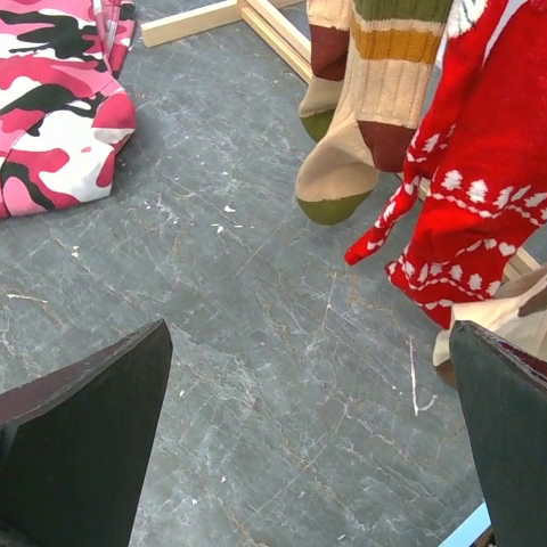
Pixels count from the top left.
Q: If the red sock at column 541, row 160 were knocked directly away from the striped socks at column 370, row 103, would it slide toward the right or left edge of the picture?
A: right
Q: Does the right half of the photo contain more or less of the red sock at column 541, row 160 than the left half?
A: more
